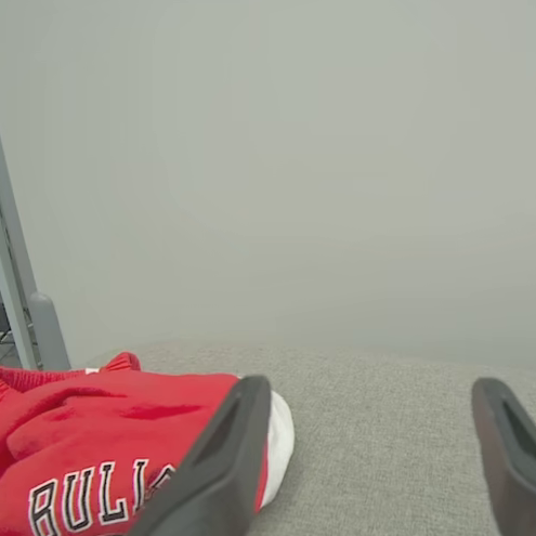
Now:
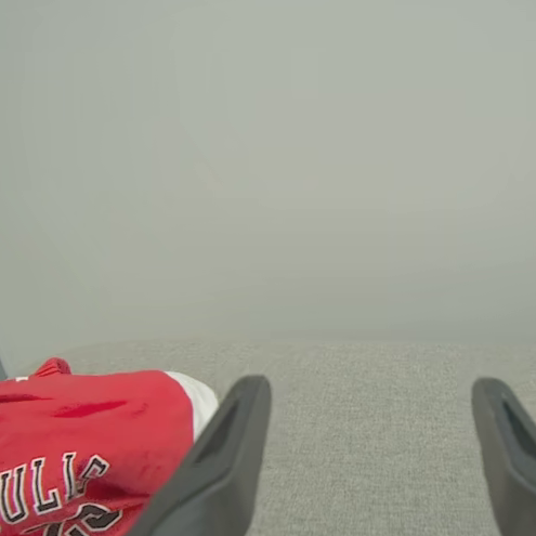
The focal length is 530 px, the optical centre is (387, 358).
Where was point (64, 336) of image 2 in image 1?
[130, 328]
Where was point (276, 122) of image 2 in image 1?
[360, 130]
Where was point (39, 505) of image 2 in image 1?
[104, 514]
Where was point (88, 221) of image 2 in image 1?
[164, 217]
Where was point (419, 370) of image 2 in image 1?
hidden
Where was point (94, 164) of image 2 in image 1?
[176, 161]
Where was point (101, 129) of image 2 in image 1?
[186, 127]
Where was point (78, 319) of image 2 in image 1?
[144, 314]
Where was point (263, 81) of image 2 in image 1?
[351, 88]
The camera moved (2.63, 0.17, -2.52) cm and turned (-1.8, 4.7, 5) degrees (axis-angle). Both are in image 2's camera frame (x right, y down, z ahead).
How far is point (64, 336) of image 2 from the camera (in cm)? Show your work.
Match in image 1: (130, 328)
Lens distortion: small
With the camera's turn undone = (130, 328) rotated by (1.8, -4.7, -5) degrees = (71, 335)
Parallax in x = 71 - 64 = 7 px, too small to triangulate
Estimated depth ≈ 80.1 cm
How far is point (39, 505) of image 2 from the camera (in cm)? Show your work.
Match in image 1: (104, 514)
Lens distortion: too large to triangulate
Estimated depth ≈ 21.0 cm
